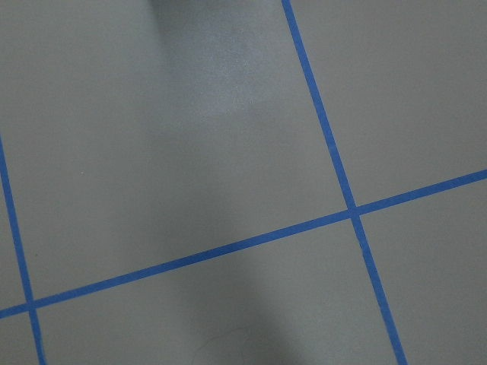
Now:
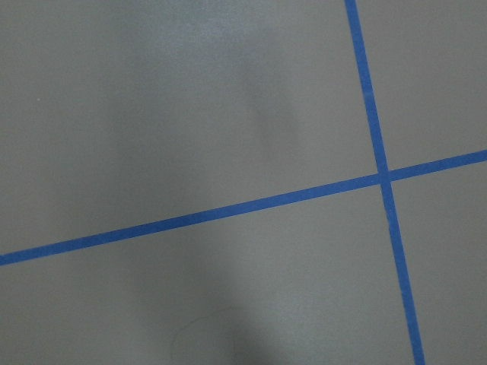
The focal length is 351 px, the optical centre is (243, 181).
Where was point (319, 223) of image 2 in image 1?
[304, 253]
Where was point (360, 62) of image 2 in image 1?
[323, 124]
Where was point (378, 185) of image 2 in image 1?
[349, 219]
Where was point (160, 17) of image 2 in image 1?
[168, 106]
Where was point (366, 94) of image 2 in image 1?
[330, 148]
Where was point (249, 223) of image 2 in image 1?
[247, 258]
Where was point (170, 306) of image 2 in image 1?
[188, 331]
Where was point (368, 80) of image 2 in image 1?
[331, 136]
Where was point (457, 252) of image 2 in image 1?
[424, 271]
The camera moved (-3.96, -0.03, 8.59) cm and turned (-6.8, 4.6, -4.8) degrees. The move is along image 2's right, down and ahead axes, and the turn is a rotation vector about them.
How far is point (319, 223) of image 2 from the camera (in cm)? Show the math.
Match in image 1: (304, 253)
Lens distortion: small
With the camera's turn undone = (304, 253) rotated by (6.8, -4.6, 4.8) degrees = (270, 213)
Shift in x = 270 - 319 = -49 px
Pixels from centre = 270 - 243 = 27 px
Depth = (focal length · move right - pixels from centre · move ahead) / shift = (351 · (-3.96) - 27 · 8.59) / (-49) = (-1389.96 - 231.93) / (-49) = -1621.89 / (-49) = 33.1 cm
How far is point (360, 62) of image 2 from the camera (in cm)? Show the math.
Match in image 1: (323, 124)
Lens distortion: small
With the camera's turn undone = (323, 124) rotated by (6.8, -4.6, 4.8) degrees = (302, 87)
Shift in x = 302 - 360 = -58 px
Pixels from centre = 302 - 243 = 59 px
Depth = (focal length · move right - pixels from centre · move ahead) / shift = (351 · (-3.96) - 59 · 8.59) / (-58) = (-1389.96 - 506.81) / (-58) = -1896.77 / (-58) = 32.7 cm
